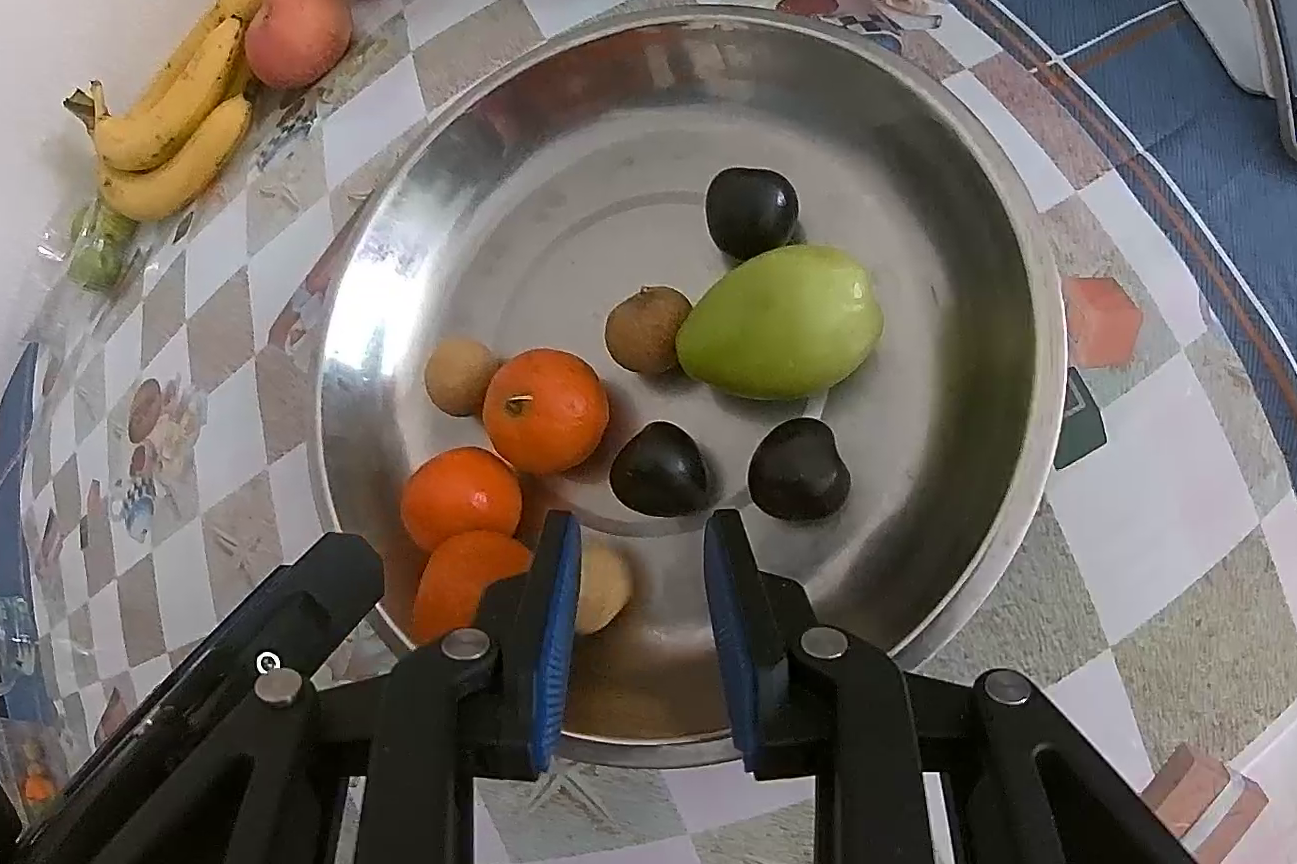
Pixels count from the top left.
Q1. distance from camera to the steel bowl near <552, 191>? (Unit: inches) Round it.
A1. Approx. 9 inches

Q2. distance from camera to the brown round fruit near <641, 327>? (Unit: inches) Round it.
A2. Approx. 7 inches

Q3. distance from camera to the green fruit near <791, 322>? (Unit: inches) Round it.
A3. Approx. 6 inches

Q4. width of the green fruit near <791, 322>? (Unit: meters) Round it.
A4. Approx. 0.04 meters

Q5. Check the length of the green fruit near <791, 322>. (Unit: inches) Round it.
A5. Approx. 2 inches

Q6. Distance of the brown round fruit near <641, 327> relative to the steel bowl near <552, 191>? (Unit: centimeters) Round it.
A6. Approx. 8 centimeters

